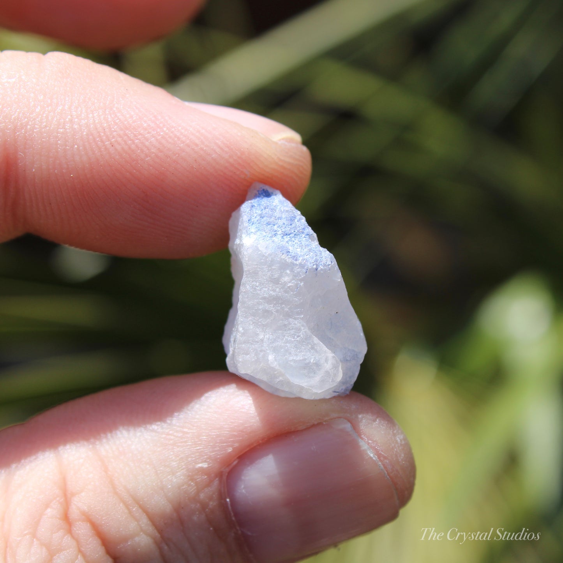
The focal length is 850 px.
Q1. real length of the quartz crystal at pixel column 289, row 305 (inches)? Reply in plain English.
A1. I make the quartz crystal at pixel column 289, row 305 about 0.8 inches.

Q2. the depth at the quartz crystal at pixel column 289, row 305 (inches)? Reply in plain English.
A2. Around 2.9 inches.

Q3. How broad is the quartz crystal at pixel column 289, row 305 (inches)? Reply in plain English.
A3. Looks like 0.4 inches.

